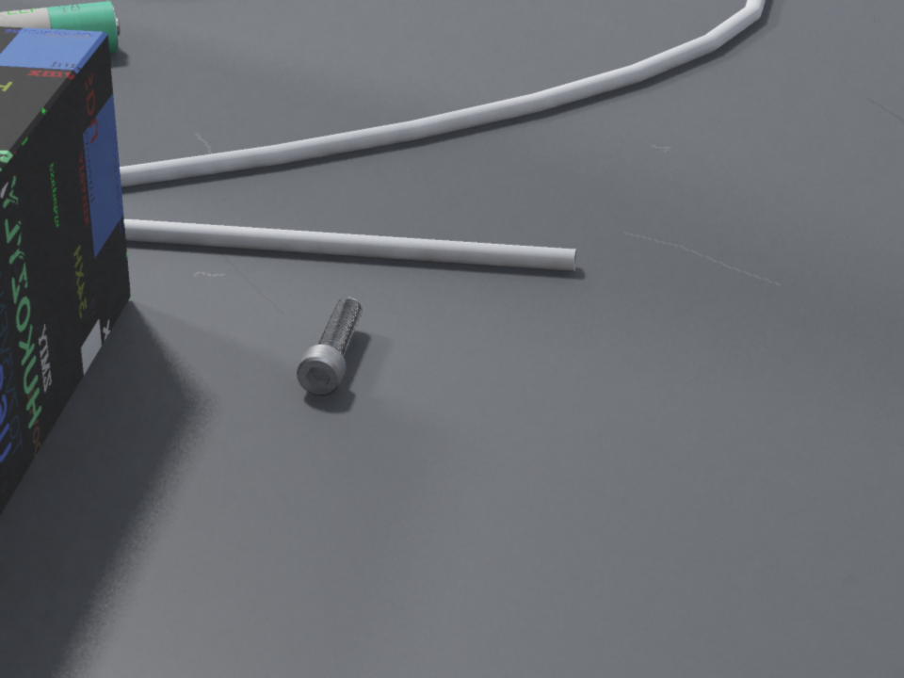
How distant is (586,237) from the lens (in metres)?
0.52

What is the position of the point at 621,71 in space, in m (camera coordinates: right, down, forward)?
(0.045, -0.072, 0.597)

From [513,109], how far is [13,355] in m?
0.20

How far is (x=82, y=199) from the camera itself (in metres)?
0.46

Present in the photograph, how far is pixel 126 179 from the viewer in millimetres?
543

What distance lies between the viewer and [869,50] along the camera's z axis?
2.039 ft

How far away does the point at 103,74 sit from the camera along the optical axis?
0.46 metres

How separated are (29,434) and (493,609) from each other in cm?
10.2

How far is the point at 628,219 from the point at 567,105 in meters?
0.07

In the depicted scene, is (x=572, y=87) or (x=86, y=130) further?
(x=572, y=87)

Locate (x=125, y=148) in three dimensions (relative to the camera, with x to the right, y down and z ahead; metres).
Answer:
(-0.083, -0.049, 0.567)

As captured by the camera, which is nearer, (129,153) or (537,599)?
(537,599)

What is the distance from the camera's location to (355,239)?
1.673ft

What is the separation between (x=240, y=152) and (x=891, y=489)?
0.20 meters

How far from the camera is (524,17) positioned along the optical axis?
0.65m

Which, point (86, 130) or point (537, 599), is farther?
point (86, 130)

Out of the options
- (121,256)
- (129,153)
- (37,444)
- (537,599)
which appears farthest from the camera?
(129,153)

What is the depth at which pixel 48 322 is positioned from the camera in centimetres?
43.9

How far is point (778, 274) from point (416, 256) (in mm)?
82

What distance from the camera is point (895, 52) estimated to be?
620mm

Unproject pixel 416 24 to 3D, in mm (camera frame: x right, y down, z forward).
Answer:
(-10, -91, 641)

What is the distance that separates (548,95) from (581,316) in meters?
0.11

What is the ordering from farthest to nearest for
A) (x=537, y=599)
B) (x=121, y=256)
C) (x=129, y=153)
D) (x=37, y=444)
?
1. (x=129, y=153)
2. (x=121, y=256)
3. (x=37, y=444)
4. (x=537, y=599)
